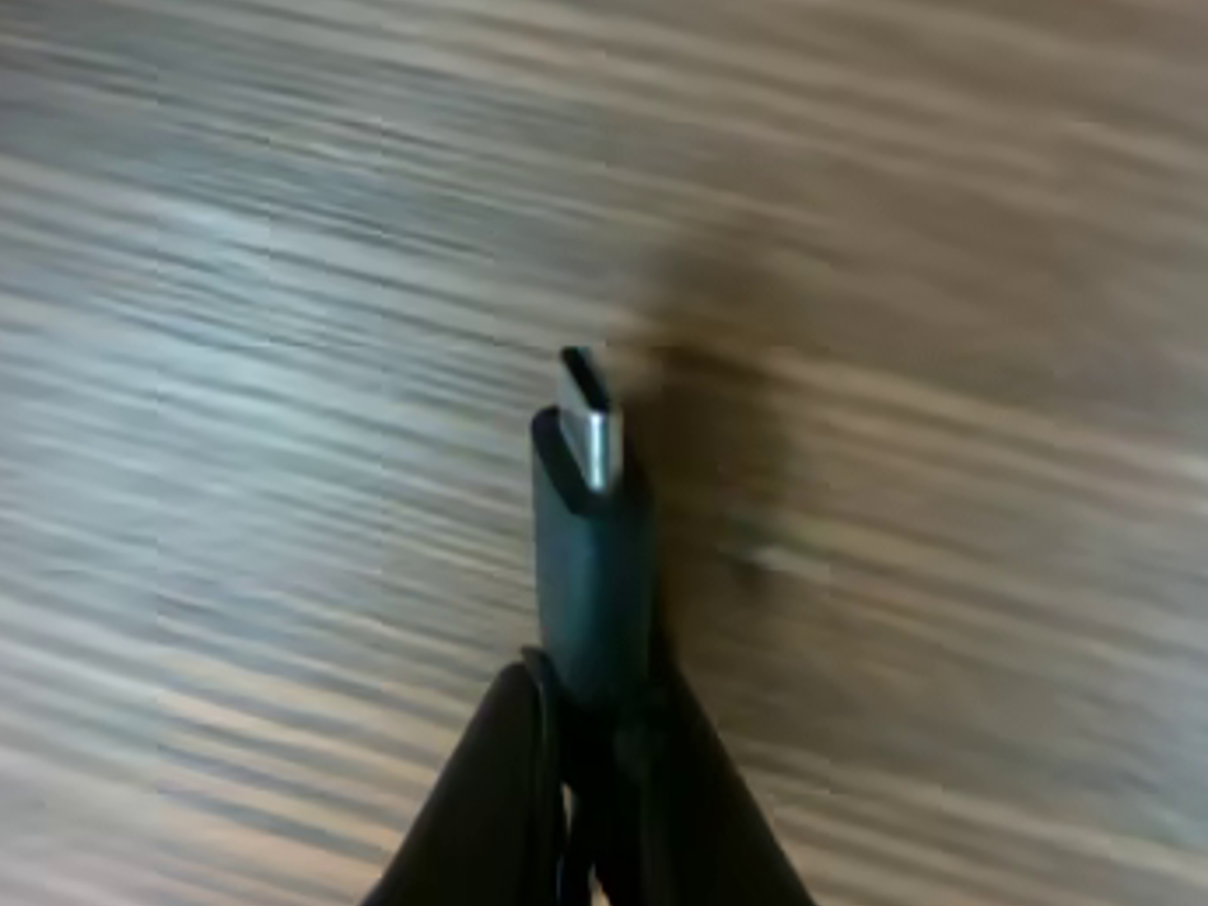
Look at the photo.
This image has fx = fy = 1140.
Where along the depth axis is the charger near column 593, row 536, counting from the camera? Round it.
3 in
